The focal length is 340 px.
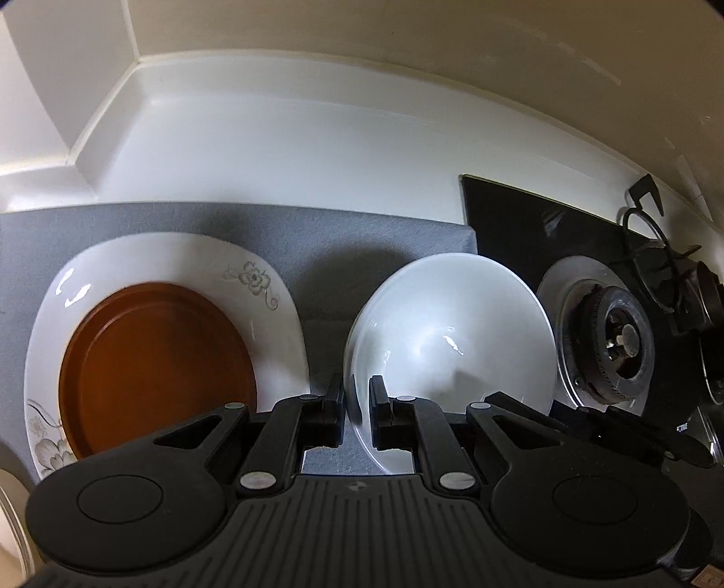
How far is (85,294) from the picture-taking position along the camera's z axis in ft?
0.613

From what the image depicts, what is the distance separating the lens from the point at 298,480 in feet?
0.203

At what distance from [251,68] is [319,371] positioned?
29.7 centimetres

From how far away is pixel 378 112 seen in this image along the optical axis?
0.320 meters

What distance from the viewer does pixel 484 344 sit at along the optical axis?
18.6cm

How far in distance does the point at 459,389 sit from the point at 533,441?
110 millimetres

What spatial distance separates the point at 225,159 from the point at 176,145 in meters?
0.060

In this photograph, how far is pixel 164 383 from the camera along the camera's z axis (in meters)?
0.191

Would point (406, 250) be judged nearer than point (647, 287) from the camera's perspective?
Yes

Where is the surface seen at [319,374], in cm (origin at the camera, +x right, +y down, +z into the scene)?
(-2.7, 4.6, 22.4)

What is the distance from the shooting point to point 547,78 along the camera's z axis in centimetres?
26.1

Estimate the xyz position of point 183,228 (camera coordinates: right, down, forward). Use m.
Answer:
(-0.137, -0.060, 0.235)

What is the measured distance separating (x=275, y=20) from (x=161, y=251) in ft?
0.768

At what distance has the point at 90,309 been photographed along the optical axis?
189mm

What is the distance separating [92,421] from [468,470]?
23.5 cm

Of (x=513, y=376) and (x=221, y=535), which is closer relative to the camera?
(x=221, y=535)

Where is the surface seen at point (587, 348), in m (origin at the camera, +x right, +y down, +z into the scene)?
(0.203, 0.038, 0.251)

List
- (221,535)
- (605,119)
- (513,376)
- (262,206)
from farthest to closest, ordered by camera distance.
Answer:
(605,119), (262,206), (513,376), (221,535)

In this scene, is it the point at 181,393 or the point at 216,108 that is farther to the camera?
the point at 216,108

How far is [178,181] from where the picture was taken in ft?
0.833

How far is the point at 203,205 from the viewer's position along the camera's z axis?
245mm

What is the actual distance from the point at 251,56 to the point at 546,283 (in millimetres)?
364

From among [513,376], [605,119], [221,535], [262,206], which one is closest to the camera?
[221,535]
